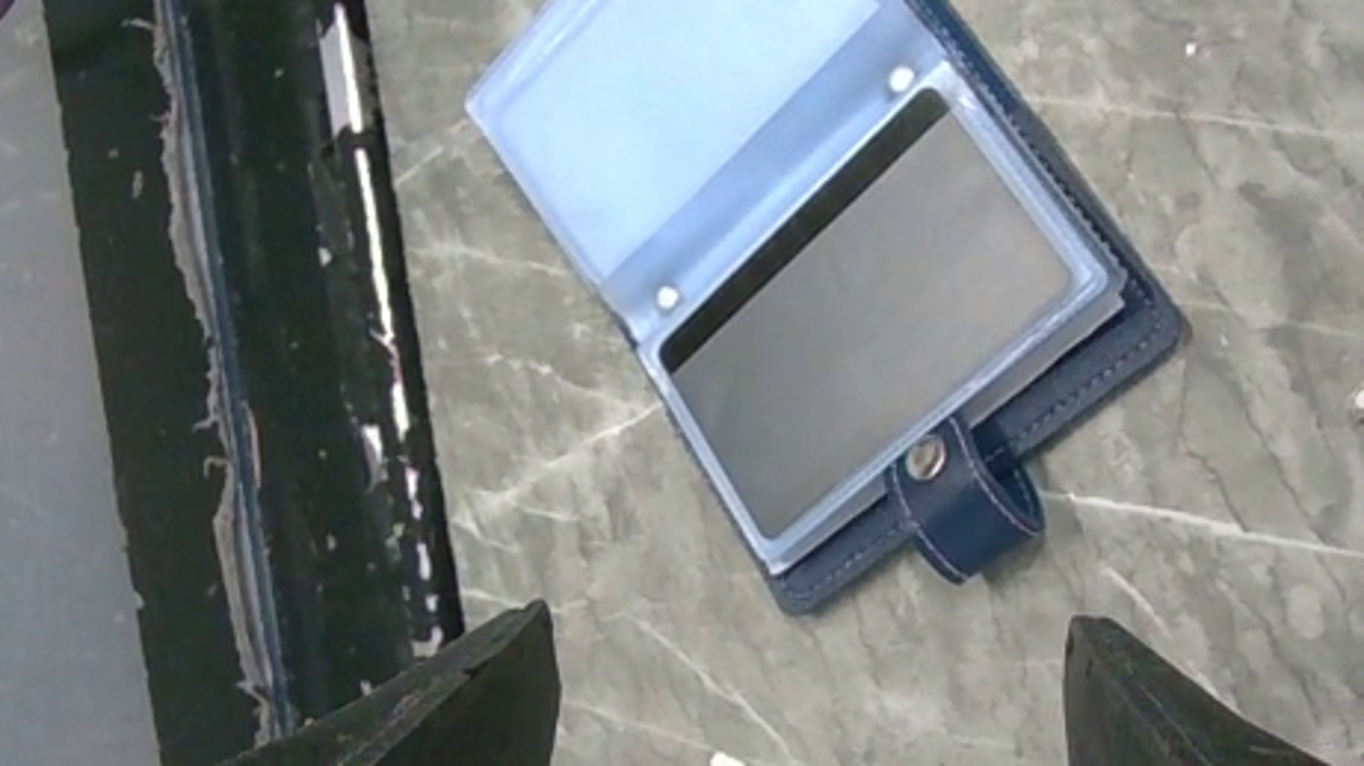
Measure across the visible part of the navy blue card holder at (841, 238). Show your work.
Physical size ≈ 10.1 cm
Edges: (633, 348), (1003, 77)
Apparent size = √((1003 - 633)² + (348 - 77)²) = 459 px
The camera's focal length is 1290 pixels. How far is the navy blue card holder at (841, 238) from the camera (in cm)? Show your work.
Depth = focal length × physical size / apparent size = 1290 × 10.1 / 459 = 28.4 cm
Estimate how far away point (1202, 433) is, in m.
0.25
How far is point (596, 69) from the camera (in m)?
0.29
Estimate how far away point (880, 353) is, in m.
0.26
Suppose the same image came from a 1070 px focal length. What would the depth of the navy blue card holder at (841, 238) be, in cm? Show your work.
Depth = focal length × physical size / apparent size = 1070 × 10.1 / 459 = 23.5 cm
